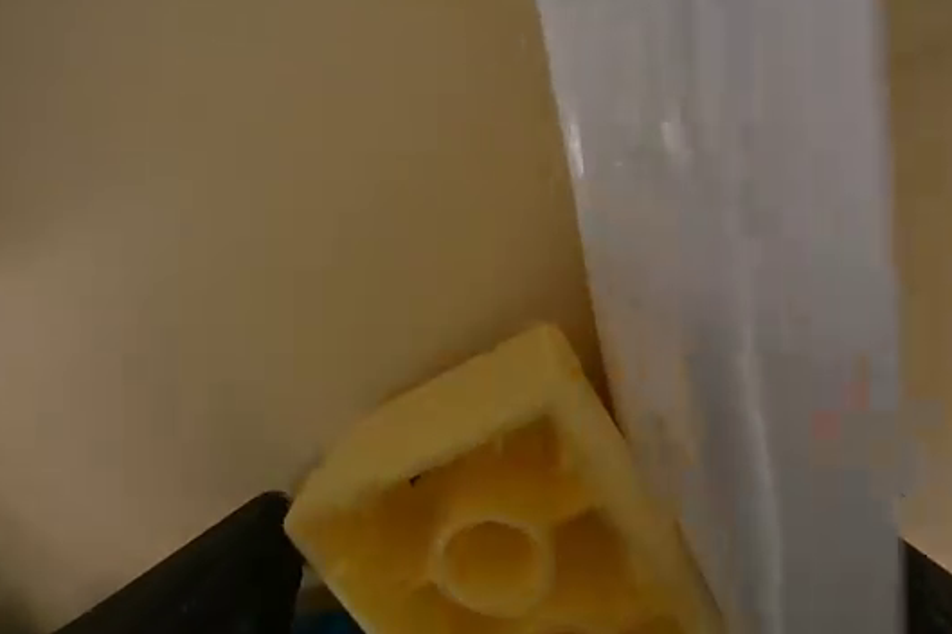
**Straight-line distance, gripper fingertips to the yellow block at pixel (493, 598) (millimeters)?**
Estimated at 24 millimeters.

